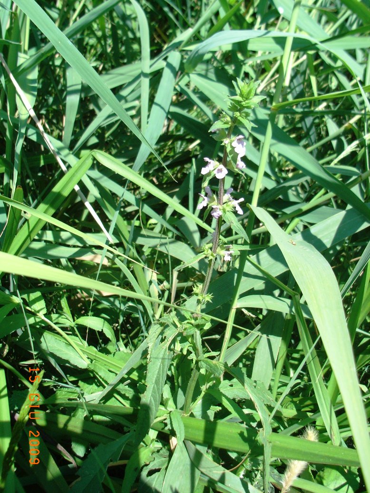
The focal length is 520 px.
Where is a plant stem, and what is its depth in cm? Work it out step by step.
Position in the image: (206, 282)
Edges: (186, 412), (233, 119)
Size in the image = √((233 − 186)² + (412 − 119)²) = 297 px
True size ≈ 24.8 cm
Depth = focal length × true size ÷ size in the image = 520 × 24.8 ÷ 297 = 43.4 cm
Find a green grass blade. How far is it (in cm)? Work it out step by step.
Position in the image: (159, 107)
Edges: (137, 170), (177, 53)
Size in the image = √((177 − 137)² + (170 − 53)²) = 124 px
True size ≈ 14.1 cm
Depth = focal length × true size ÷ size in the image = 520 × 14.1 ÷ 124 = 59.1 cm
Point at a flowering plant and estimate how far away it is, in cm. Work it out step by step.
Position in the image: (223, 168)
Edges: (201, 302), (240, 81)
Size in the image = √((240 − 201)² + (302 − 81)²) = 224 px
True size ≈ 18.1 cm
Depth = focal length × true size ÷ size in the image = 520 × 18.1 ÷ 224 = 42.0 cm
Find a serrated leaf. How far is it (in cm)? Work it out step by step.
Position in the image: (152, 390)
Edges: (136, 445), (164, 343)
Size in the image = √((164 − 136)² + (445 − 343)²) = 106 px
True size ≈ 8.5 cm
Depth = focal length × true size ÷ size in the image = 520 × 8.5 ÷ 106 = 41.7 cm
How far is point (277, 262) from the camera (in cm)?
52.5
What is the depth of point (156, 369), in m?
0.42
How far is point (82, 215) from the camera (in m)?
0.66
